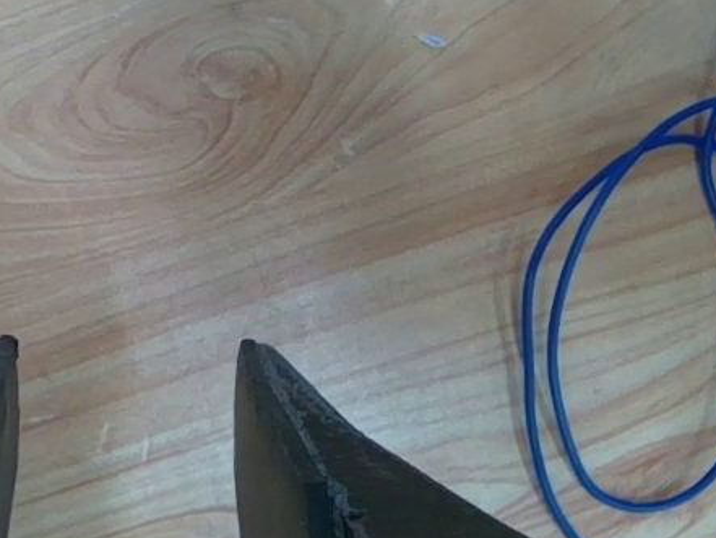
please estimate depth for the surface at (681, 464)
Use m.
0.230 m
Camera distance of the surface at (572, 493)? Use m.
0.222 m
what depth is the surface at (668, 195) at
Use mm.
227 mm
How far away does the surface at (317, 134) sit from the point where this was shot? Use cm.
20.1 cm
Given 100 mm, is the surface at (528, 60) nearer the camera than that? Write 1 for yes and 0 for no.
0
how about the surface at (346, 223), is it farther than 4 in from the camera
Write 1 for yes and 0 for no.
1
